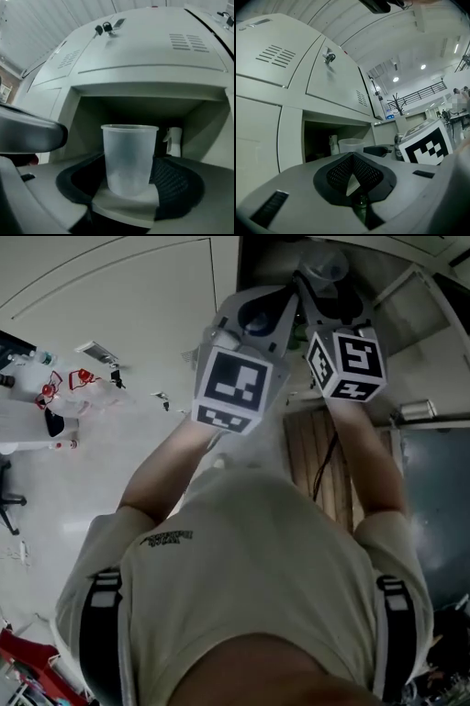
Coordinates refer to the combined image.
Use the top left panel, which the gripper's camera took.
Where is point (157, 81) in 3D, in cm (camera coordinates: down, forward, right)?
(-4.3, 9.4, 4.8)

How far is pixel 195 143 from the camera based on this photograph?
16.6cm

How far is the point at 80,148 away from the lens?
0.686 ft

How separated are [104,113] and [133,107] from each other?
10.2 cm

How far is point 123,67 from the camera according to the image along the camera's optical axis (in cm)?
11.9

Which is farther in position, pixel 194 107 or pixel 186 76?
pixel 194 107

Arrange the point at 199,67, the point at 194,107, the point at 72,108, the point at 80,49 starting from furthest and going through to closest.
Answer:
1. the point at 80,49
2. the point at 194,107
3. the point at 72,108
4. the point at 199,67

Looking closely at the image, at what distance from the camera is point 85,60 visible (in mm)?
164

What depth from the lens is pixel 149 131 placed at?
0.075 meters

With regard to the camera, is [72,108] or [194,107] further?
[194,107]

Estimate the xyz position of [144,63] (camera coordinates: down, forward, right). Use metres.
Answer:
(-0.076, 0.107, 0.039)

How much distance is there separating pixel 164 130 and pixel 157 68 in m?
0.293

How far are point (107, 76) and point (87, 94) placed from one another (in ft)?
0.181

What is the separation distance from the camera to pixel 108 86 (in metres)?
0.126

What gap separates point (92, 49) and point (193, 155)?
0.369 metres

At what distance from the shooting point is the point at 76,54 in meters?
0.197

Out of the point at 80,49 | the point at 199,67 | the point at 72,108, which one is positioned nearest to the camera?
the point at 199,67

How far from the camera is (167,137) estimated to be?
0.874ft

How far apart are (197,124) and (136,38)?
9.67 inches

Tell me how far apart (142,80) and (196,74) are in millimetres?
73

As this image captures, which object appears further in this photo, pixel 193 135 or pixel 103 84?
pixel 193 135

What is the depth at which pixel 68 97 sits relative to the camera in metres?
0.148

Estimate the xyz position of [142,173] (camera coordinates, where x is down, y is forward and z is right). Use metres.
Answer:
(0.058, 0.079, 0.024)
